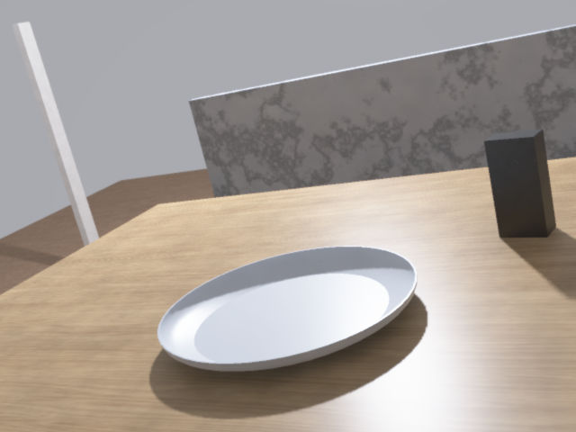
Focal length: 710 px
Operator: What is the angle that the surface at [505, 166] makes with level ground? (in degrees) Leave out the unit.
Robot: 90
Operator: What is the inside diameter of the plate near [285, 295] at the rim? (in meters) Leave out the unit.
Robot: 0.261
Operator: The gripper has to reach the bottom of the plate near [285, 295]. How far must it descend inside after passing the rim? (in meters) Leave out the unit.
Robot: 0.021
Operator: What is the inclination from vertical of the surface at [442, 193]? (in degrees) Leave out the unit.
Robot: 90
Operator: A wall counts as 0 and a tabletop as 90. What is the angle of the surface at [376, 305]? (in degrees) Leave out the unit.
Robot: 90
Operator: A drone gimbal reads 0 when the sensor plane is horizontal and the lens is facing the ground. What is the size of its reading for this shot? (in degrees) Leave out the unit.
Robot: 75
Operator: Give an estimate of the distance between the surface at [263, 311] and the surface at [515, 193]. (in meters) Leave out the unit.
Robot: 0.301
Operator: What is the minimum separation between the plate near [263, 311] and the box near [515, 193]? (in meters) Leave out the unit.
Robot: 0.128
